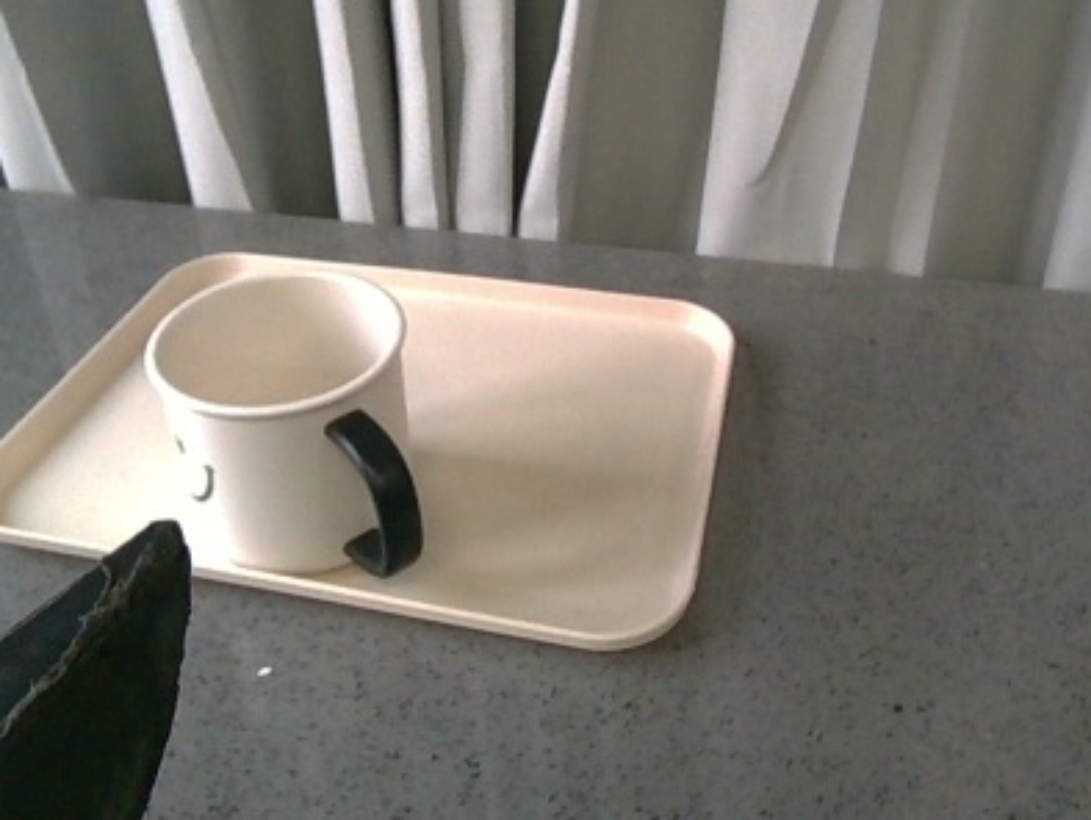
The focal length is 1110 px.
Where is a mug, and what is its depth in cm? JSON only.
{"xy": [275, 369], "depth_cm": 46.6}
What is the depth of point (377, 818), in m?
0.344
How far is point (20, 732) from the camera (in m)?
0.072
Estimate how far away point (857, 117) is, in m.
0.556
